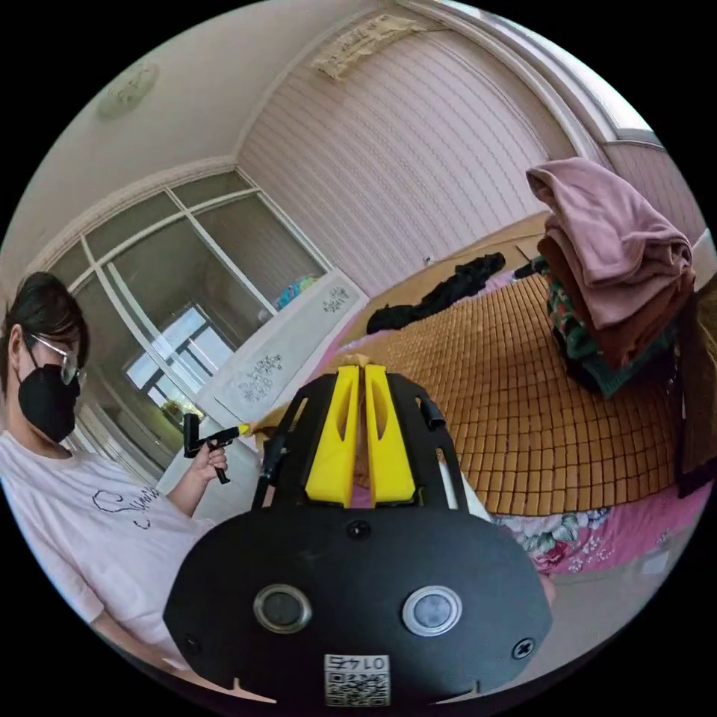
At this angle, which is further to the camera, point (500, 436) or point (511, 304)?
point (511, 304)

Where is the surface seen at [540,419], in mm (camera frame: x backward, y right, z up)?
(-323, 375, -112)

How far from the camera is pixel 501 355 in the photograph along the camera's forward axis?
1.689 ft

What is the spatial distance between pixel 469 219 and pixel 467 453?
178.9cm

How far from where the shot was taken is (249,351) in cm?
137.7

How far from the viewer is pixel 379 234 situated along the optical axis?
5.713 feet

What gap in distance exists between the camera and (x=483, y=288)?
32.53 inches

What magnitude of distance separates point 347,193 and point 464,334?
173.7 centimetres

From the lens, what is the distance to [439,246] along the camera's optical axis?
1.598 m

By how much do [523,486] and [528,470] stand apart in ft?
0.103

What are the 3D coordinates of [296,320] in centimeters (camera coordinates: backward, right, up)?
(-166.3, -50.4, 36.5)

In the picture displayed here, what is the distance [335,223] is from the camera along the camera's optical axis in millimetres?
1797

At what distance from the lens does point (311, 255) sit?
6.794 ft

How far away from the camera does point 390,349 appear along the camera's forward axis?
102.1 centimetres

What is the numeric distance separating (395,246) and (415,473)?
82.00 inches

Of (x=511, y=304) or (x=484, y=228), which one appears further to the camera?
(x=484, y=228)

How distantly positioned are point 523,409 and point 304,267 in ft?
7.571

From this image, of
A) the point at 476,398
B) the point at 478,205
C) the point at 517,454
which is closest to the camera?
the point at 517,454

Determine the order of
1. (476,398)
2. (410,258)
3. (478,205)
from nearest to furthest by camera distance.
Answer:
(476,398) → (478,205) → (410,258)

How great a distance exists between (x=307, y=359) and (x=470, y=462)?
1422 mm

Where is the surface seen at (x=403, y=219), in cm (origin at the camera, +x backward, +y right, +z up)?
(-155.1, 40.3, 126.9)

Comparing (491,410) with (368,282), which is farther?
(368,282)

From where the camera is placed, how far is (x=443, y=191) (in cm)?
124.1
